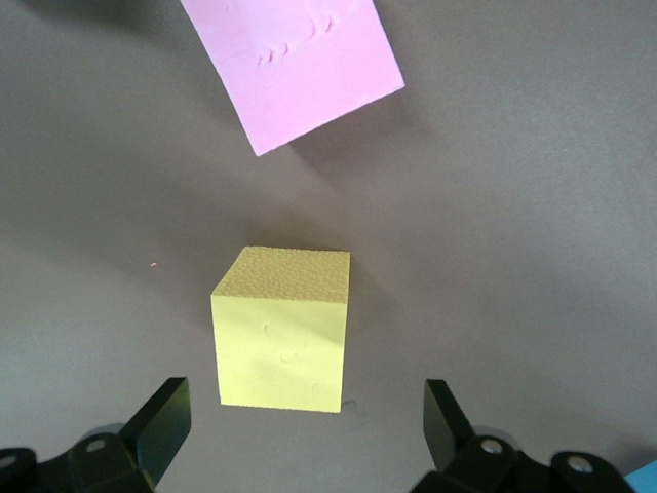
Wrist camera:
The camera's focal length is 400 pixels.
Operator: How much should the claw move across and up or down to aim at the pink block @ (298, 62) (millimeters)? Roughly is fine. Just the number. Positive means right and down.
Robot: -1, -130
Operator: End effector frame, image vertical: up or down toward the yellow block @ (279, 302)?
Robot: up
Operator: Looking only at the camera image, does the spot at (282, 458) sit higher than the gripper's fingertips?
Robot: no
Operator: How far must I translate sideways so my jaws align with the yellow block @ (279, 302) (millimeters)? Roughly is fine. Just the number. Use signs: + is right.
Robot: -13
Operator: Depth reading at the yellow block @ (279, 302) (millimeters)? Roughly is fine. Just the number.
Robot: 177
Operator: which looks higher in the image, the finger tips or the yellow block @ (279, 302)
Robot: the yellow block @ (279, 302)
